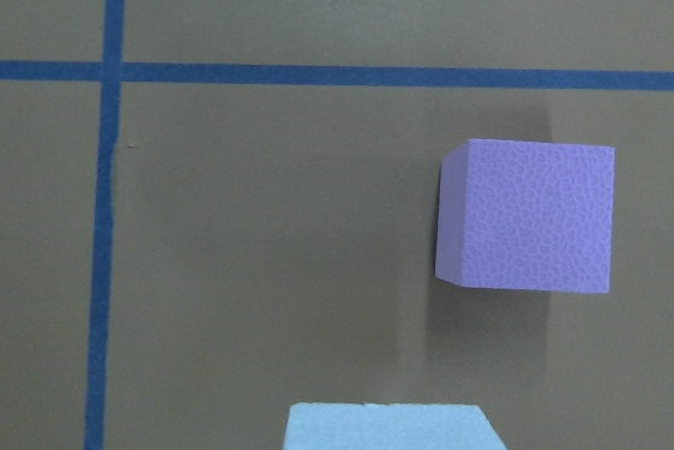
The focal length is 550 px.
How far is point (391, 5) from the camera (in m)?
0.287
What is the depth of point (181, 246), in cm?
28.0
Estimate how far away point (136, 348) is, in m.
0.277
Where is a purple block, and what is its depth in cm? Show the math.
Position in the image: (524, 207)
Edge pixels: (439, 210), (611, 220)
Size in the image = √((611 - 439)² + (220 - 210)²) = 172 px
Physical size ≈ 7.5 cm
Depth = focal length × physical size / size in the image = 550 × 7.5 / 172 = 24.0 cm
